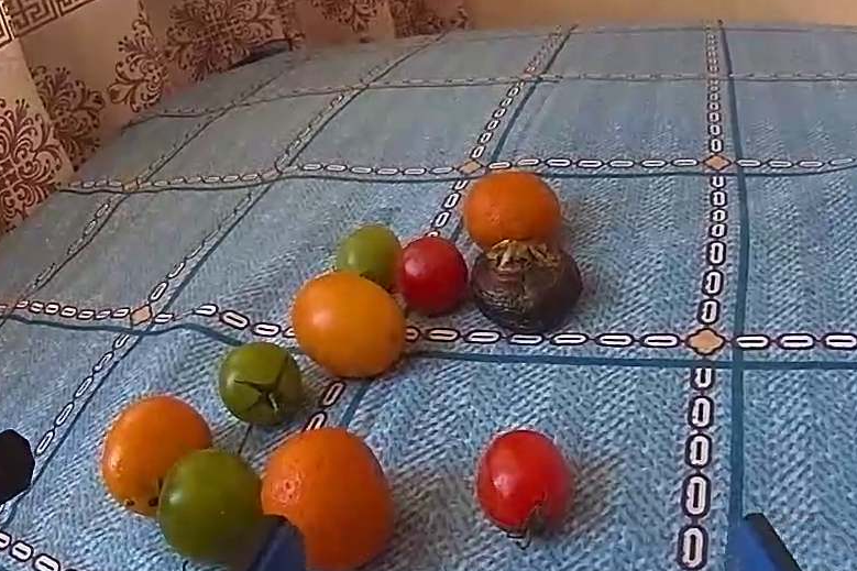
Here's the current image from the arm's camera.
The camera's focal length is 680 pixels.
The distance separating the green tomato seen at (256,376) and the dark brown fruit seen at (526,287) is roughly four inches.
